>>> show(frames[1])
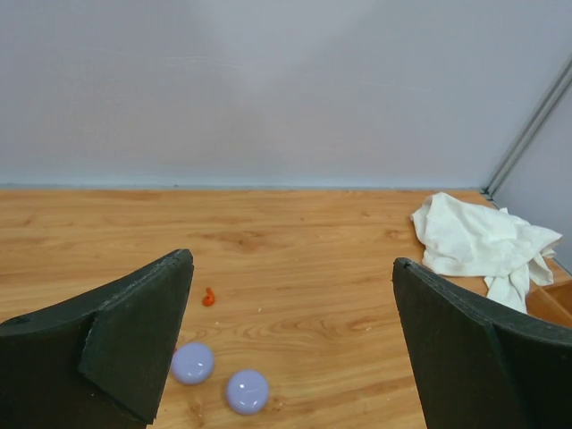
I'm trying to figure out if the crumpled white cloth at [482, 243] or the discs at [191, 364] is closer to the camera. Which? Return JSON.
{"answer": "discs"}
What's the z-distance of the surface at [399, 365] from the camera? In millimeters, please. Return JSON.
{"answer_mm": 485}
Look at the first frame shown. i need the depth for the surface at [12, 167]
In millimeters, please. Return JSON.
{"answer_mm": 597}
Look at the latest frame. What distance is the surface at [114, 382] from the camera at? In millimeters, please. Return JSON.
{"answer_mm": 88}
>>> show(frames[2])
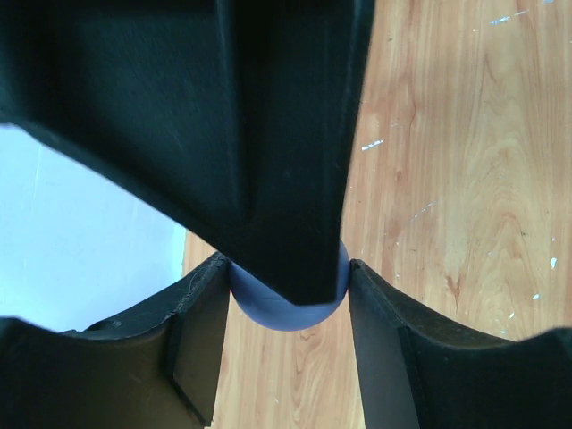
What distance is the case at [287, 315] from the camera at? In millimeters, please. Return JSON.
{"answer_mm": 135}
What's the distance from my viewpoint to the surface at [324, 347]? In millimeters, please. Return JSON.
{"answer_mm": 376}
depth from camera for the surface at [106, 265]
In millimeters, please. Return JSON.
{"answer_mm": 595}
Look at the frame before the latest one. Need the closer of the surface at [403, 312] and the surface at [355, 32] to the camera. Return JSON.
{"answer": "surface at [403, 312]"}
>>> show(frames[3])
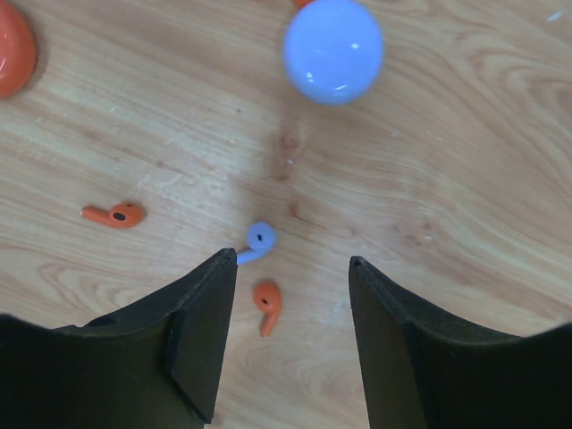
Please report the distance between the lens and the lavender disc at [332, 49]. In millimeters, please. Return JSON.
{"answer_mm": 162}
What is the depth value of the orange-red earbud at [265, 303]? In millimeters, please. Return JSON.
{"answer_mm": 198}
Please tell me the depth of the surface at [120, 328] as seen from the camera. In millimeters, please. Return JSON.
{"answer_mm": 66}
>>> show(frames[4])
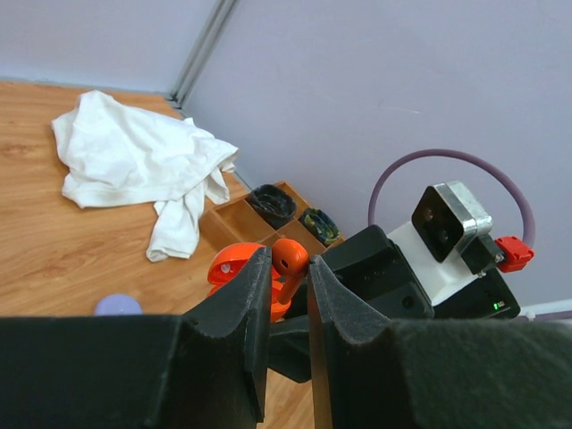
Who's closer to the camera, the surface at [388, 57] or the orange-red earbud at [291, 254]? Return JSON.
{"answer": "orange-red earbud at [291, 254]"}
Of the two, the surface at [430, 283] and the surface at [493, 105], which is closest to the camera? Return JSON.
{"answer": "surface at [430, 283]"}
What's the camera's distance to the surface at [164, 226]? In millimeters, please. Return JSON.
{"answer_mm": 515}
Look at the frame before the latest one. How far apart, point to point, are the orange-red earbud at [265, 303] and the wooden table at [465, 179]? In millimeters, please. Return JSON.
{"answer_mm": 134}
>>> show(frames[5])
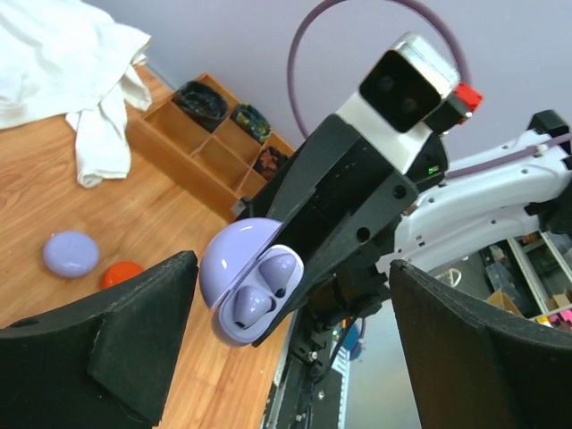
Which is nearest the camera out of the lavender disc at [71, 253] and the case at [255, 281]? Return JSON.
{"answer": "case"}
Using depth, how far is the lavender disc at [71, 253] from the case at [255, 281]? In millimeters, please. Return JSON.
{"answer_mm": 284}
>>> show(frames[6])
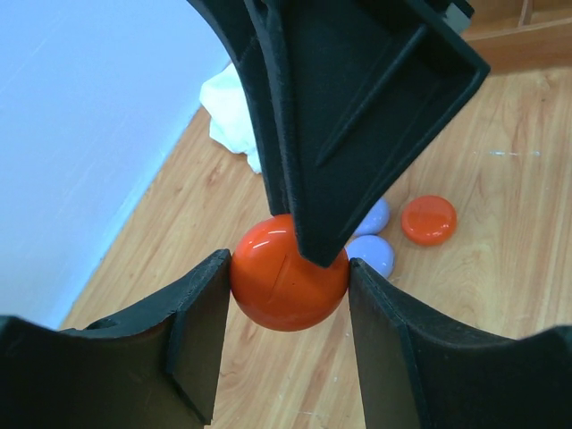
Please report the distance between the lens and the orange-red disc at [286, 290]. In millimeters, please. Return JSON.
{"answer_mm": 133}
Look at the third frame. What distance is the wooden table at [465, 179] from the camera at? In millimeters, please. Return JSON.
{"answer_mm": 198}
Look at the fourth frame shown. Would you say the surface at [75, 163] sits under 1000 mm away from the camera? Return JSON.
{"answer": true}
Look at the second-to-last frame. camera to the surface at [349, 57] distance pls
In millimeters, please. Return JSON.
{"answer_mm": 638}
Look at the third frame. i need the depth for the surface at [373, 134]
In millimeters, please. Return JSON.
{"answer_mm": 191}
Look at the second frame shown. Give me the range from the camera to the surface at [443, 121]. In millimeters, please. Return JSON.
{"answer_mm": 300}
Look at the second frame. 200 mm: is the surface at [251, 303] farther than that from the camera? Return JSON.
{"answer": false}
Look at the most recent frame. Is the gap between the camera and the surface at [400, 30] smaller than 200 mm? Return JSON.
{"answer": true}
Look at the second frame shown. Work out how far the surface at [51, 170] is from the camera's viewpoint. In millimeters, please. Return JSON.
{"answer_mm": 539}
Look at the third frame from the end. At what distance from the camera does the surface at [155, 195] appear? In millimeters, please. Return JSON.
{"answer_mm": 547}
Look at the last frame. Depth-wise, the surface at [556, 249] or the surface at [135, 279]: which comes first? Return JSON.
{"answer": "surface at [556, 249]"}
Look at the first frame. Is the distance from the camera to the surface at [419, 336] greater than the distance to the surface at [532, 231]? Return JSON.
{"answer": false}
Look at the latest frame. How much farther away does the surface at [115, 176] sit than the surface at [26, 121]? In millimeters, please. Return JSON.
{"answer_mm": 112}
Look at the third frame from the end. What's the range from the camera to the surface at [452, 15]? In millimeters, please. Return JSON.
{"answer_mm": 574}
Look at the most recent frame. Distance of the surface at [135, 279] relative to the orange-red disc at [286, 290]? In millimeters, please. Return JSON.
{"answer_mm": 444}
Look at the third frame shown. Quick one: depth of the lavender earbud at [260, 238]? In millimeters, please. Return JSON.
{"answer_mm": 197}
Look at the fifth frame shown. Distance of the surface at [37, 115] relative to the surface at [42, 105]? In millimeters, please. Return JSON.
{"answer_mm": 17}
